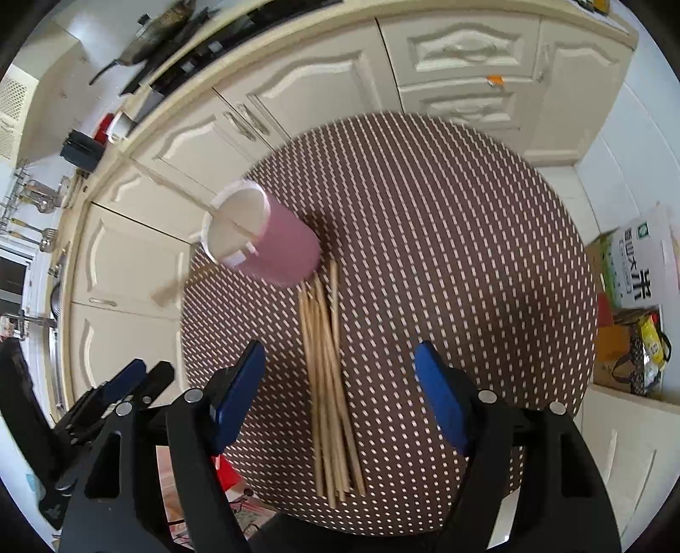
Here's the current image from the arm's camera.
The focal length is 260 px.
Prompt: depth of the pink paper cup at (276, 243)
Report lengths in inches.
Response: 8.8 inches

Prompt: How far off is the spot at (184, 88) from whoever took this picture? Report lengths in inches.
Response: 17.3 inches

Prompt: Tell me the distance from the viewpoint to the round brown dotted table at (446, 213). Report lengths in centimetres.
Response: 26.0 centimetres

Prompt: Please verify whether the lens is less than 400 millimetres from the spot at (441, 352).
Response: Yes

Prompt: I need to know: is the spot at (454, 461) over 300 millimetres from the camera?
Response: No

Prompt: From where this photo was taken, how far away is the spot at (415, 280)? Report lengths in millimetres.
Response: 258 millimetres

